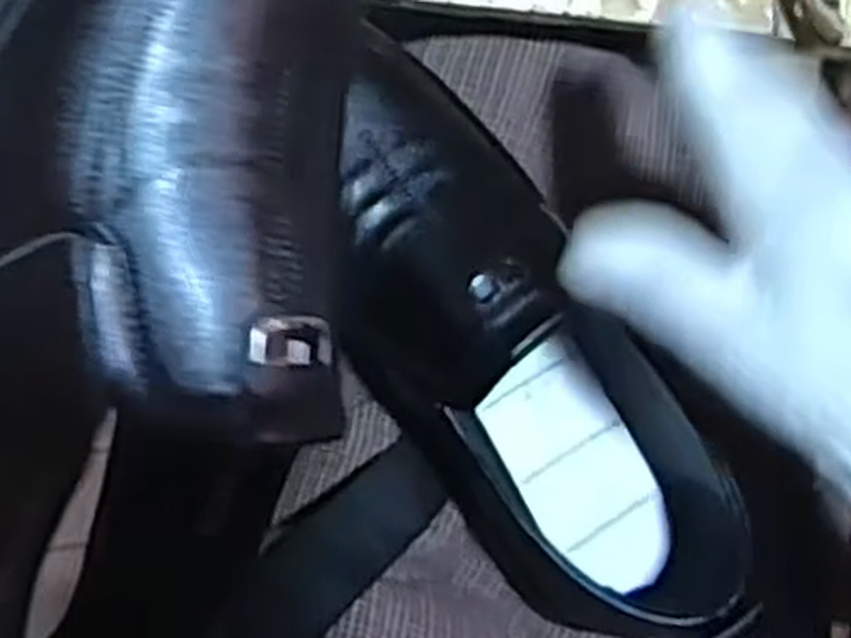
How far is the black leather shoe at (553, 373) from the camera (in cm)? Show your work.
Edge pixels: (363, 40), (746, 612)
Real size parallel to the image plane ≈ 25.2 cm
Size in pixels = √((746 − 363)² + (612 − 40)²) = 688 px
Focal length ≈ 1130 px
Distance from the camera = focal length × real size / size in pixels = 1130 × 25.2 / 688 = 41.4 cm
